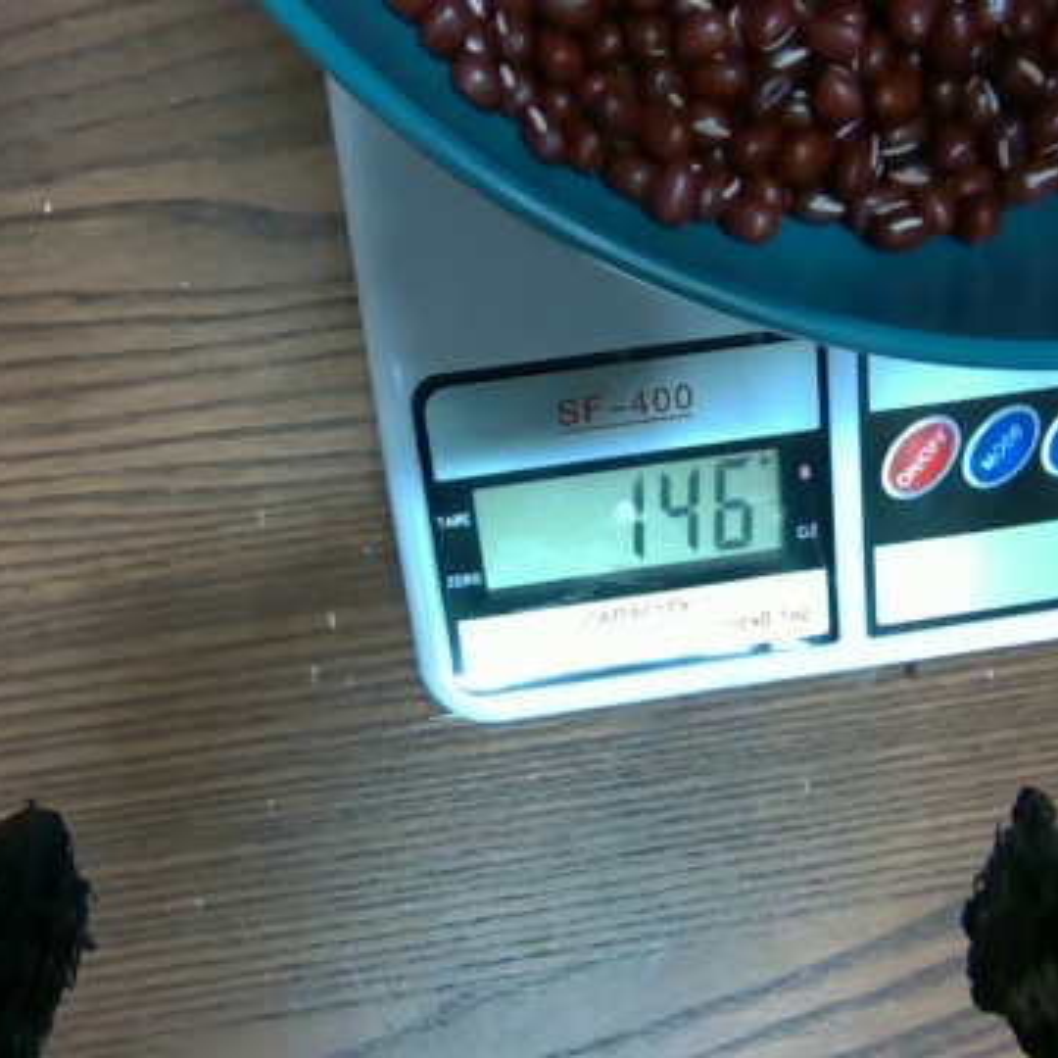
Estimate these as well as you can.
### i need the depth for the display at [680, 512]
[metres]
0.16 metres

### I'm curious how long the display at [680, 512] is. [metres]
0.05 metres

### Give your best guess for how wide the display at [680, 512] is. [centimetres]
2 centimetres

